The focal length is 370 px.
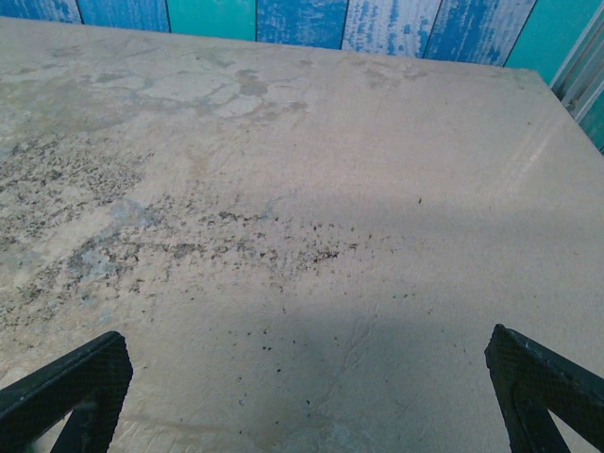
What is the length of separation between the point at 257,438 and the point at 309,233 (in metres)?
0.115

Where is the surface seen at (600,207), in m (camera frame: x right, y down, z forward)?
(0.220, -0.013, 0.270)

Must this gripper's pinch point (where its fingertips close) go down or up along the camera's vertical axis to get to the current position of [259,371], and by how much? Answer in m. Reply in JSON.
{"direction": "down", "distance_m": 0.036}

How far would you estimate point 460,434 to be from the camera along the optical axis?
0.162 metres

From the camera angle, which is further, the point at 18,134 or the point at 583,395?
the point at 18,134

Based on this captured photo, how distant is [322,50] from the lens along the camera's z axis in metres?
0.396

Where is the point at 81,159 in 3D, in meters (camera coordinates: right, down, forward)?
(-0.153, -0.045, 0.254)

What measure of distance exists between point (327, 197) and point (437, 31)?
0.274 m

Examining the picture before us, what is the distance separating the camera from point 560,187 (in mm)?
281

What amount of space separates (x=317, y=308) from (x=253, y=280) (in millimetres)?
38

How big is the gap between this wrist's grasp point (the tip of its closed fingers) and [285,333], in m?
0.093

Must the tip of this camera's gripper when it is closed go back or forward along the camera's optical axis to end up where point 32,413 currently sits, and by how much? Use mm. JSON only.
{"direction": "back", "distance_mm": 32}

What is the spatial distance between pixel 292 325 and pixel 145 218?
0.112 m

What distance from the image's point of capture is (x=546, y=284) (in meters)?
0.220

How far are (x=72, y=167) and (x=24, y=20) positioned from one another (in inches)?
10.04

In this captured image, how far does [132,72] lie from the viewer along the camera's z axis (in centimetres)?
33.3

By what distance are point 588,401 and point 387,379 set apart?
0.398 ft

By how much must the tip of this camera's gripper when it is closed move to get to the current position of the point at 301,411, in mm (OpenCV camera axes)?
(-2, 50, 67)

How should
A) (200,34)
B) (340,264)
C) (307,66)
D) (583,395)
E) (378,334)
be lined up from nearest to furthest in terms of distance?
1. (583,395)
2. (378,334)
3. (340,264)
4. (307,66)
5. (200,34)

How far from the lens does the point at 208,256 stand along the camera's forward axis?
0.693 ft

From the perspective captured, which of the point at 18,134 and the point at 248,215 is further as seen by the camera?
the point at 18,134

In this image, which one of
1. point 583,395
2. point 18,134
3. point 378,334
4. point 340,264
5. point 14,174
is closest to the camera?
point 583,395

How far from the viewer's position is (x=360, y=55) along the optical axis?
1.298 feet

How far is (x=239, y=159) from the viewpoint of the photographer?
0.880 ft

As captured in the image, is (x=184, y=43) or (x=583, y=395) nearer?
(x=583, y=395)

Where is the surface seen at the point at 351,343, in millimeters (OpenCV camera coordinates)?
(25, 60, 185)

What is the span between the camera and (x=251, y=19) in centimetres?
39.6
